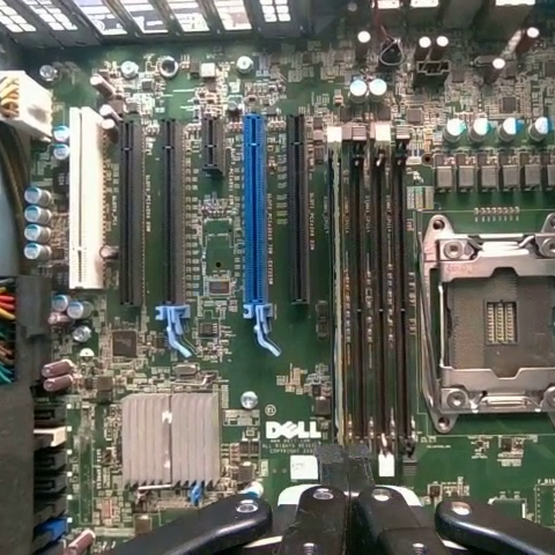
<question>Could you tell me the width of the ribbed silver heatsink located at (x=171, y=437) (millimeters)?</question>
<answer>45mm, roughly.</answer>
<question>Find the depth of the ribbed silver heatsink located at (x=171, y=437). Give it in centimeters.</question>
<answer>The ribbed silver heatsink located at (x=171, y=437) sits about 21.3cm away.</answer>
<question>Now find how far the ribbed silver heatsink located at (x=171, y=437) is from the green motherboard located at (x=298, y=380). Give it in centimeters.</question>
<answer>Just about 6.5cm.</answer>
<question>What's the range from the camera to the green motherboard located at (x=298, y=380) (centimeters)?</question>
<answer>Approximately 22.1cm.</answer>
